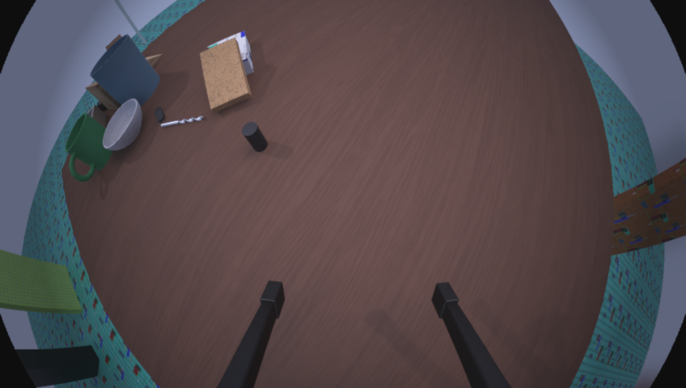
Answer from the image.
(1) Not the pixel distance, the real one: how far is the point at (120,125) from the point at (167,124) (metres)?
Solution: 0.125
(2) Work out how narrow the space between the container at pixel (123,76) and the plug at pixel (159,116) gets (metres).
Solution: 0.061
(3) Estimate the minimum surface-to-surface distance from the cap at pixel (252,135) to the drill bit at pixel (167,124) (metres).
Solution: 0.087
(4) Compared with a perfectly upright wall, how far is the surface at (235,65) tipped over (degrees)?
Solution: 62
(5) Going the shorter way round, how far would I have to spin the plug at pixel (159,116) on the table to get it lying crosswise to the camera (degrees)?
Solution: 46
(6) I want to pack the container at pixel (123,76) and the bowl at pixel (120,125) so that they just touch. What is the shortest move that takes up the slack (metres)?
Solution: 0.016
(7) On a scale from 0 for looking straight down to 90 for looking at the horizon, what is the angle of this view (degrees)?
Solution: 18
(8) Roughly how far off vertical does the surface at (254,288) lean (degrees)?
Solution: 90
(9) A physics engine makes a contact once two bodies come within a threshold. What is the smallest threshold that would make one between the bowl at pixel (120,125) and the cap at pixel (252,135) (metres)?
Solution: 0.199
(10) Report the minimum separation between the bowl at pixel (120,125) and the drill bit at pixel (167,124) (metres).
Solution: 0.043
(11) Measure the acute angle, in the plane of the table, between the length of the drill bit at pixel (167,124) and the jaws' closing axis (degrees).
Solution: 0
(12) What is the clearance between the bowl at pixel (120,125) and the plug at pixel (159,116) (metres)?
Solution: 0.021
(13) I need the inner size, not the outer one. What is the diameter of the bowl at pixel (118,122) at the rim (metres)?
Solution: 0.080
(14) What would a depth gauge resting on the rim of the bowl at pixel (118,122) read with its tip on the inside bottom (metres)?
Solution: 0.028
